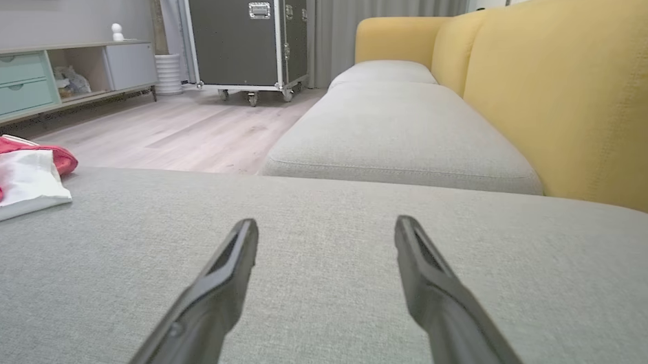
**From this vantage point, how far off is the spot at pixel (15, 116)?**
182.3 centimeters

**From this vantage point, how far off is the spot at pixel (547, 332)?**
22.9 centimeters

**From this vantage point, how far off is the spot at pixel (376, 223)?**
35.4 centimeters

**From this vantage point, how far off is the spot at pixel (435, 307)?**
7.6 centimeters

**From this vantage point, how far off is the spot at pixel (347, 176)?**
66.3 centimeters

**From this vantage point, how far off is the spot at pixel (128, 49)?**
263.0 centimeters

